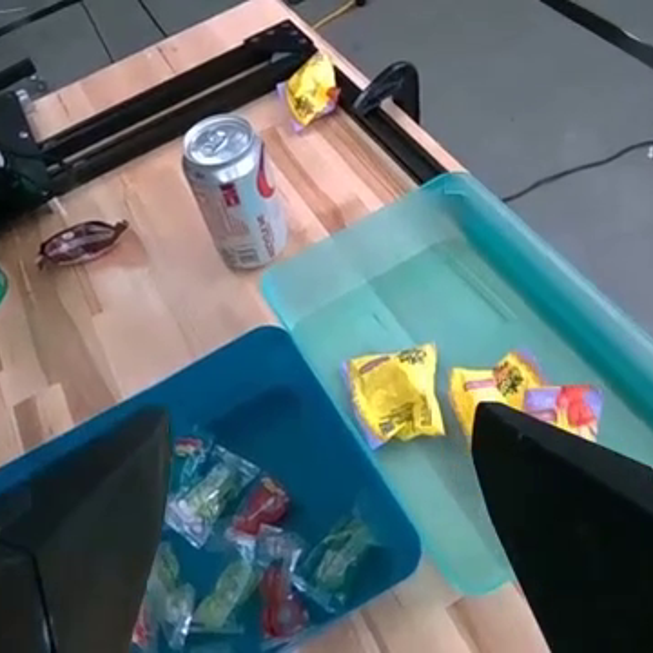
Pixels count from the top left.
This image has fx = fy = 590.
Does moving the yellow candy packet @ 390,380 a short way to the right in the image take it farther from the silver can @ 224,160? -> Yes.
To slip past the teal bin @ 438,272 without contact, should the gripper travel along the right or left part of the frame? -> Left.
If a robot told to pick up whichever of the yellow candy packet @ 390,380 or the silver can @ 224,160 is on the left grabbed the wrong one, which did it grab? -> The yellow candy packet.
